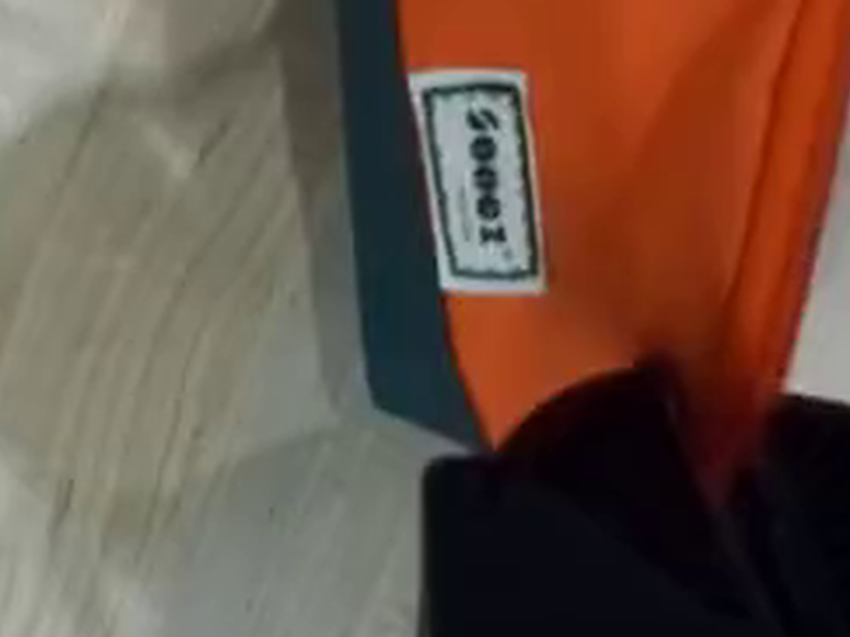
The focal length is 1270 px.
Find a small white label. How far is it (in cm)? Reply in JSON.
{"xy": [473, 127], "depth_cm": 20.4}
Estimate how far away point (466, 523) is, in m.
0.146
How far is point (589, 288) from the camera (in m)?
0.196
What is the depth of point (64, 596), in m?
0.258
